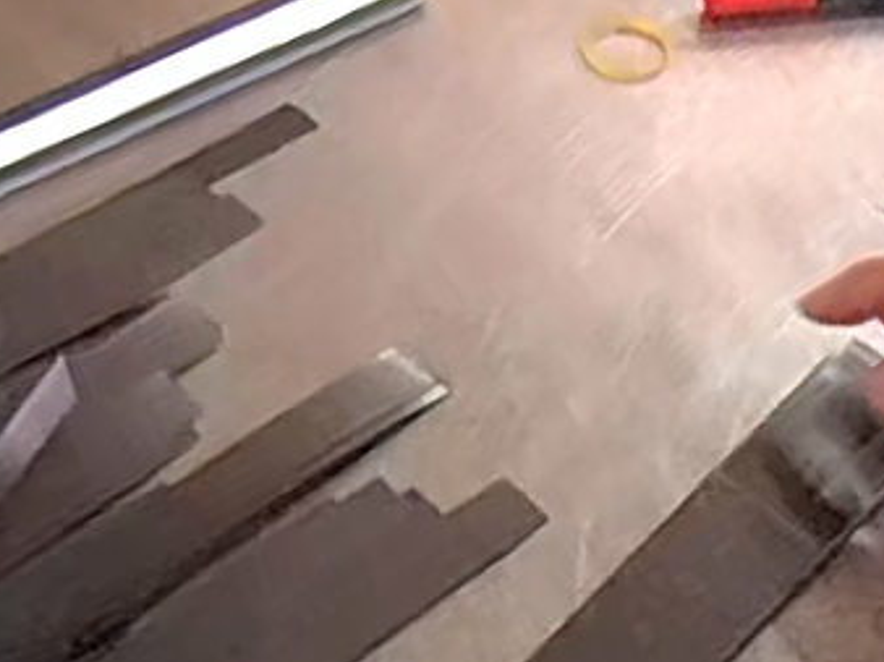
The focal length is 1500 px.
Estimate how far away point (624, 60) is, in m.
0.498
